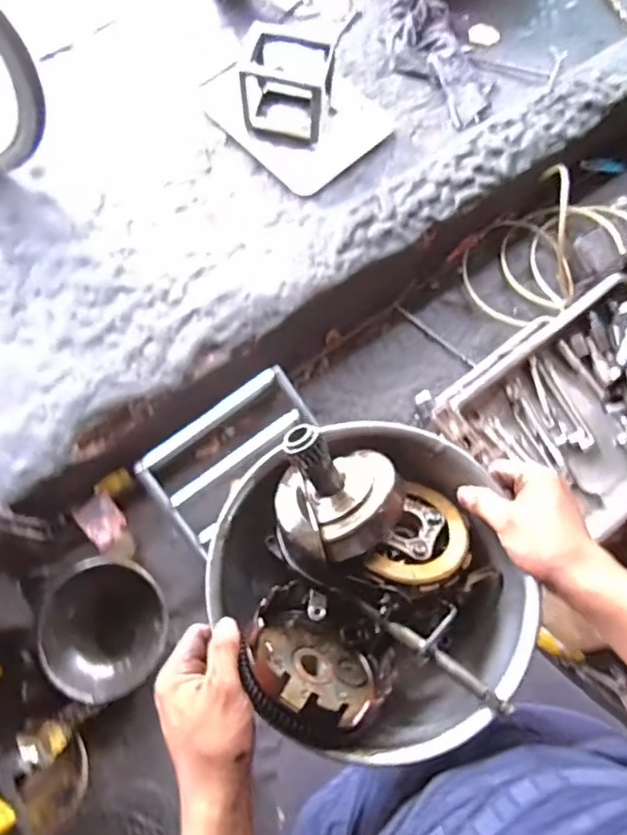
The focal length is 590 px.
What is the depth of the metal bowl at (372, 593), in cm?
48.8
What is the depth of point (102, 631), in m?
1.292
